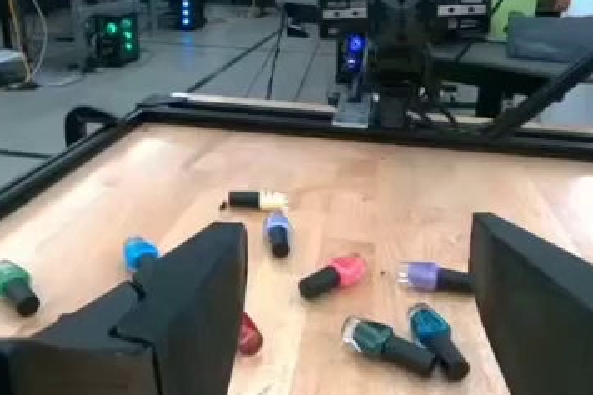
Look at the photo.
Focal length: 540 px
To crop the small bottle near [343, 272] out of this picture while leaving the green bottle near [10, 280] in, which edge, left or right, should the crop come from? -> right
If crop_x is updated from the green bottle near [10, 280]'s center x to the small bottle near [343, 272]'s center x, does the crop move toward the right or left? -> right
